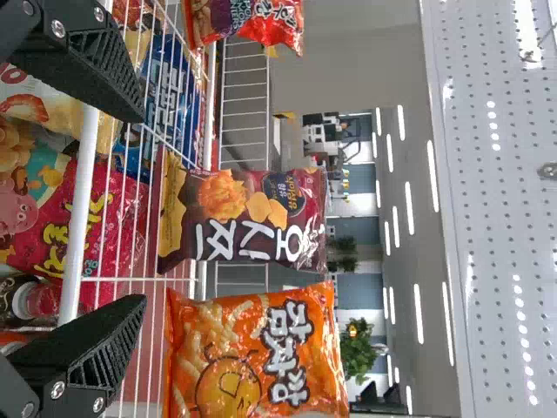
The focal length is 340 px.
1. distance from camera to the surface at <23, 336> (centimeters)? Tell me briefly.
That's 40.2 cm.
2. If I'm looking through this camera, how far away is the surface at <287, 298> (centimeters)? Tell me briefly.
Close to 44.2 cm.
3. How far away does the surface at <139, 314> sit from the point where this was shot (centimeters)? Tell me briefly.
It's 14.3 cm away.
